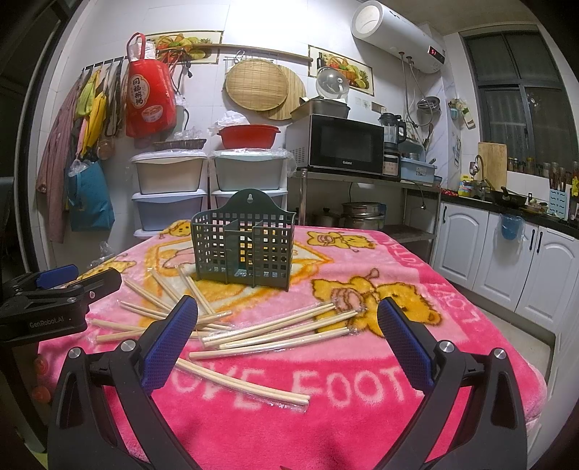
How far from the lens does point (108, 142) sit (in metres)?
0.805

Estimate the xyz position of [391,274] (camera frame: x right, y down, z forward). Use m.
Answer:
(0.211, 0.075, 0.410)

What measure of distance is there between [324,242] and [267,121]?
91.9cm

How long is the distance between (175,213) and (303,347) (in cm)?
84.0

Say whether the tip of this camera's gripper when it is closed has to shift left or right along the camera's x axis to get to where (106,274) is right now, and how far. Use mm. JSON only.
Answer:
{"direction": "left", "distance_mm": 140}

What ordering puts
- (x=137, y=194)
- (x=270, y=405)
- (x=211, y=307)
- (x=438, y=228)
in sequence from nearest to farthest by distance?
(x=270, y=405) < (x=211, y=307) < (x=137, y=194) < (x=438, y=228)

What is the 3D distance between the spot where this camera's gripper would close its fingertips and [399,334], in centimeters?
6.7

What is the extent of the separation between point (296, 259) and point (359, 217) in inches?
30.49

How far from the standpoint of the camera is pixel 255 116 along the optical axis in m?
1.151

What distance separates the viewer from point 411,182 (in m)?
1.278

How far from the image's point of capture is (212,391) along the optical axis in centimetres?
16.2

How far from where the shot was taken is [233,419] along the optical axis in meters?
0.134

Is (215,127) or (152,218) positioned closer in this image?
(152,218)

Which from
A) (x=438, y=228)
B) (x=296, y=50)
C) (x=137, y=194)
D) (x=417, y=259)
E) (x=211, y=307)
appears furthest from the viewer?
(x=438, y=228)

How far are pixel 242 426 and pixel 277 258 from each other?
10.22 inches

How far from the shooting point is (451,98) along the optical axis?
53.46 inches

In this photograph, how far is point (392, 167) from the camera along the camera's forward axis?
116.0 cm

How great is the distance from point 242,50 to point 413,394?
1.619 meters

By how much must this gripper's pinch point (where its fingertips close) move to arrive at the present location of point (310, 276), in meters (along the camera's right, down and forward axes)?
(0.043, 0.037, 0.291)

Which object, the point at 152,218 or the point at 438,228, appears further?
the point at 438,228

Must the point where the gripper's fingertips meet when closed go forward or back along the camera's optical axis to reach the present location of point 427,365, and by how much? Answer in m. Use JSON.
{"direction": "back", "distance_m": 0.071}

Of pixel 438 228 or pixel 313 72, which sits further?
pixel 438 228

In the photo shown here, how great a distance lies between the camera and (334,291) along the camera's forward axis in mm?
367

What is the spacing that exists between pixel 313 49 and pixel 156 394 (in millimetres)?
1818

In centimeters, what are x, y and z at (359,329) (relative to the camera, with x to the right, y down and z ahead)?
(9.5, 12.0, 26.4)

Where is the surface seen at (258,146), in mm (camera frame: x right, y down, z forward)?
(-128, -416, 946)

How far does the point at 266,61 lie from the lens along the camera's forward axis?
105.3 centimetres
